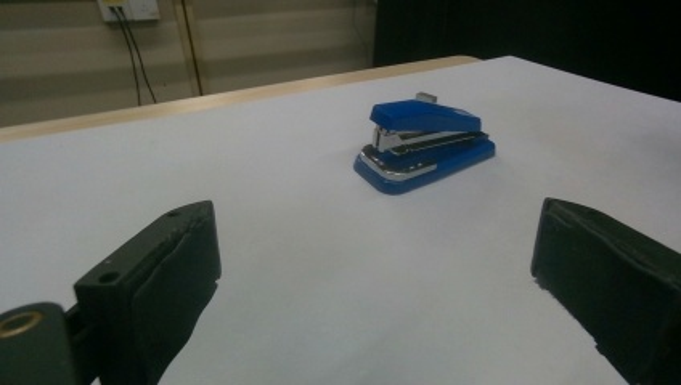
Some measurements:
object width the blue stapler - 3 in
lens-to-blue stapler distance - 11 in
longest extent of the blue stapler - 5 in
